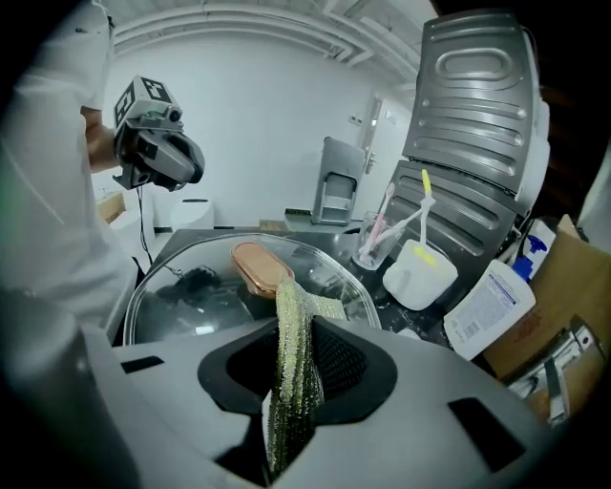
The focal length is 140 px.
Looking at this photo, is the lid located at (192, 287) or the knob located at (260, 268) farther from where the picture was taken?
the lid
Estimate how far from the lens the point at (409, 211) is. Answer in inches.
~20.1 in
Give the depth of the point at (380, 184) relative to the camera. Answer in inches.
~86.3 in
